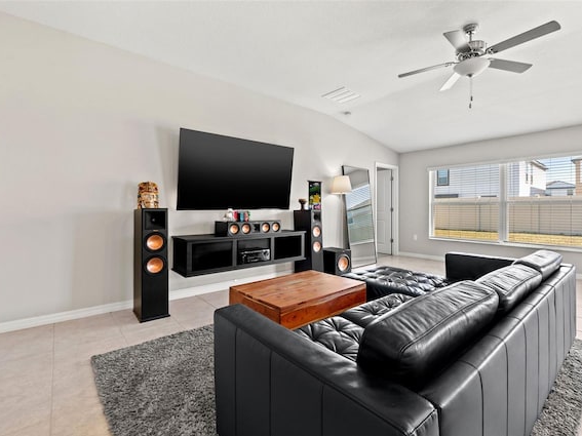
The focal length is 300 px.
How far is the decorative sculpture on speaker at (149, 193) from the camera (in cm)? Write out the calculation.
Edge pixels: (148, 181), (148, 208)
Real size: about 28.1 cm
Size in pixels = 208 - 181 = 27 px
Depth = focal length * real size / size in pixels = 300 * 28.1 / 27 = 312.2 cm
